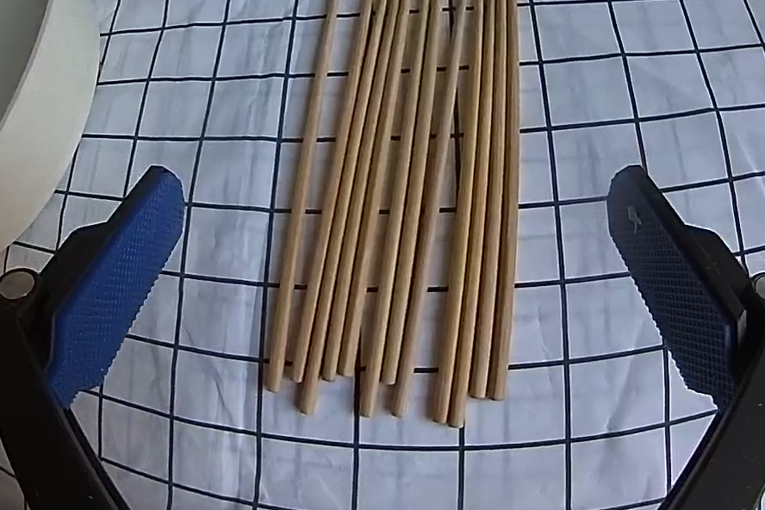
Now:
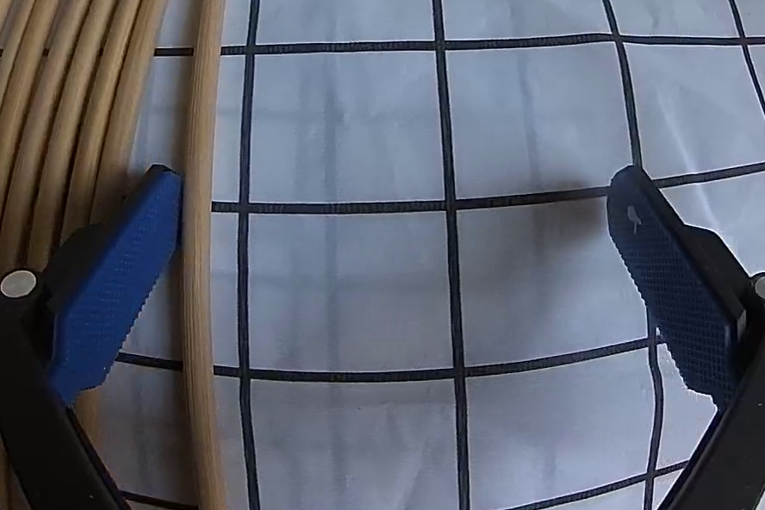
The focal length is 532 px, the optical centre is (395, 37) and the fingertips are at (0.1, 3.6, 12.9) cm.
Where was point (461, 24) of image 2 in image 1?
[644, 110]
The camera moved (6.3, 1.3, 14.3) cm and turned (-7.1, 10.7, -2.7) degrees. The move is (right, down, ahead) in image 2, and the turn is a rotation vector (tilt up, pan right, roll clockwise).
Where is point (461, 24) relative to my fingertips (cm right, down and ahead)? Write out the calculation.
Match in image 1: (644, 110)
Lens distortion: too large to triangulate
Estimated depth: about 13.5 cm
Right of the camera = (x - centre x) * depth / focal length = (461 - 395) * 13.5 / 532 = 1.7 cm
Down from the camera = (y - centre y) * depth / focal length = (24 - 37) * 13.5 / 532 = -0.3 cm
From the fingertips = (right, down, depth) - fingertips = (1.7, -0.3, 13.5) - (0.1, 3.6, 12.9) = (1.6, -3.9, 0.6) cm
If I closed now, would that point be between the fingertips? no
